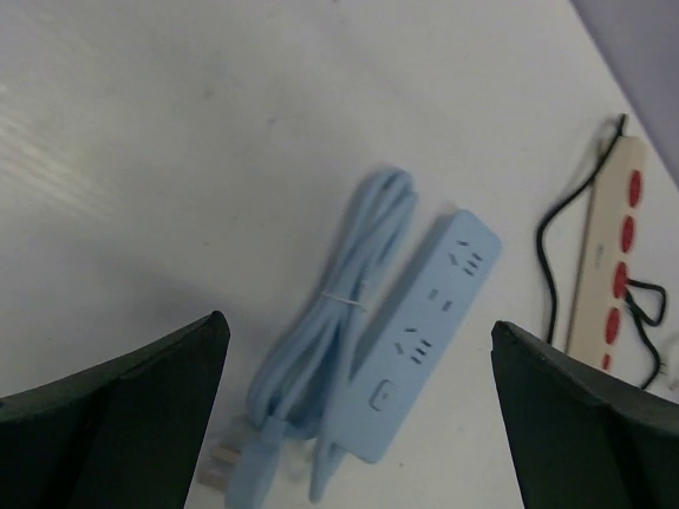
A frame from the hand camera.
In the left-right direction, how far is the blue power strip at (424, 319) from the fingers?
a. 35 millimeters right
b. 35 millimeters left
a.
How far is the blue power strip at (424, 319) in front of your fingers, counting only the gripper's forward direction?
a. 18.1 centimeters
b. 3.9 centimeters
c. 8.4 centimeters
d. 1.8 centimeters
c.
